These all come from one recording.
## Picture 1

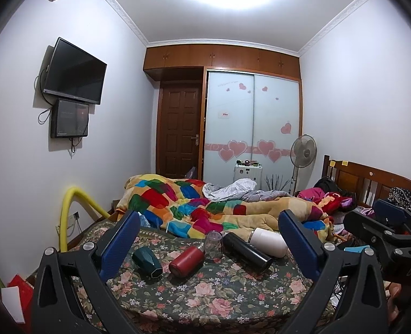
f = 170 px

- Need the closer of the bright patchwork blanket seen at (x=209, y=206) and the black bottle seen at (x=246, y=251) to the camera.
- The black bottle.
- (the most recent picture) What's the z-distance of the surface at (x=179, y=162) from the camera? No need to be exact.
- 124 inches.
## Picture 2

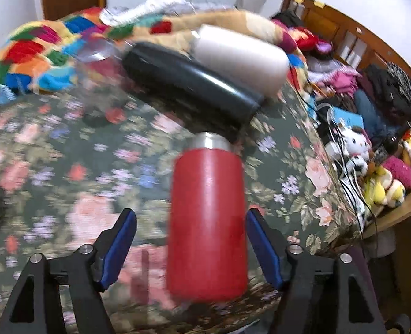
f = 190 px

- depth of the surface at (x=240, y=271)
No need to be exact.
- 4 inches.
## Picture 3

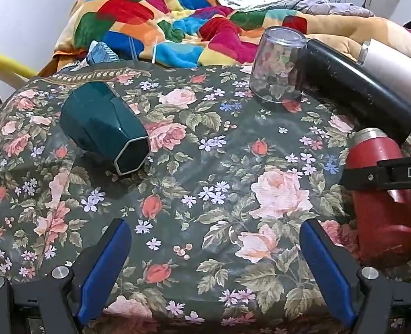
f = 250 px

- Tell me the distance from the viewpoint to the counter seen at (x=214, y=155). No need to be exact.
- 10 inches.
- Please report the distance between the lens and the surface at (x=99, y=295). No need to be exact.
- 3 inches.
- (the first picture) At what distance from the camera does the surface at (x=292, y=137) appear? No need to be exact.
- 91 inches.
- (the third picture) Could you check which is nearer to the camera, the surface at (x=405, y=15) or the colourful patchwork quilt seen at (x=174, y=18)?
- The colourful patchwork quilt seen at (x=174, y=18).
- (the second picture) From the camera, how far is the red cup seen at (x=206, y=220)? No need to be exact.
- 5 inches.
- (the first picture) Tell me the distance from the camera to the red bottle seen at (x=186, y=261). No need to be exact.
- 17 inches.
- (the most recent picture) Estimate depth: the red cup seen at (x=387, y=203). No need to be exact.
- 6 inches.
